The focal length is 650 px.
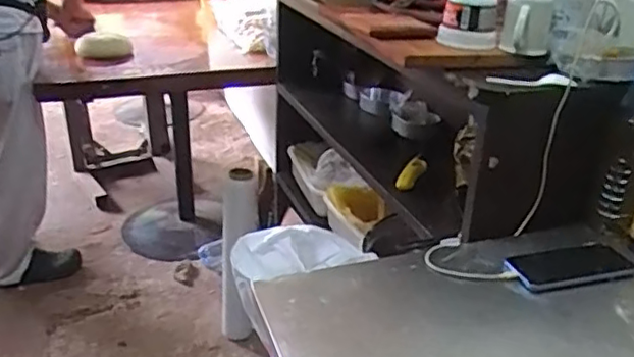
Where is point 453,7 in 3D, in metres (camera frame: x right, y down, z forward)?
(0.202, -0.254, 0.960)

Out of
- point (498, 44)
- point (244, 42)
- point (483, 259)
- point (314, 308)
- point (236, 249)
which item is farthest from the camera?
point (244, 42)

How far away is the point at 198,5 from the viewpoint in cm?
278.0

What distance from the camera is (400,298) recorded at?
80.7cm

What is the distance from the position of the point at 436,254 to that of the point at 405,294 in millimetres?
104

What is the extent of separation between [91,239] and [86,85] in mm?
843

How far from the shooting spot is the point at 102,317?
196.9 cm

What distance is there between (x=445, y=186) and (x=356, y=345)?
2.621ft

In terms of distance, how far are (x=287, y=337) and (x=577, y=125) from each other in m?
0.504

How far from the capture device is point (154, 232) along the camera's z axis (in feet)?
8.004

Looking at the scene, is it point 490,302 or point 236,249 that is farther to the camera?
point 236,249

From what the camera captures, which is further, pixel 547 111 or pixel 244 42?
pixel 244 42

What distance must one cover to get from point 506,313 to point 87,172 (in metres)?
2.305

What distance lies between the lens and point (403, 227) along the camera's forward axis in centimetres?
131.2

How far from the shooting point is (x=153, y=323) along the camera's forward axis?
2.030 meters

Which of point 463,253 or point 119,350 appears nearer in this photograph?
point 463,253

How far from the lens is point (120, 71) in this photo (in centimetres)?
183.5

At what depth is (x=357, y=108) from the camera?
168.0 centimetres

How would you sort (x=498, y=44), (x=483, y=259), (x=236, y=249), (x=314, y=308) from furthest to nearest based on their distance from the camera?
(x=236, y=249)
(x=498, y=44)
(x=483, y=259)
(x=314, y=308)

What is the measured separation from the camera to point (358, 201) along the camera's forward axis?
5.190 ft

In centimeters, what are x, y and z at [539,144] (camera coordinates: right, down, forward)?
(31.6, -4.9, 91.5)

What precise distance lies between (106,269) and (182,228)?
0.310m

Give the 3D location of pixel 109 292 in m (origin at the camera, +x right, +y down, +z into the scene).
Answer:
(-0.658, 0.361, 2.087)
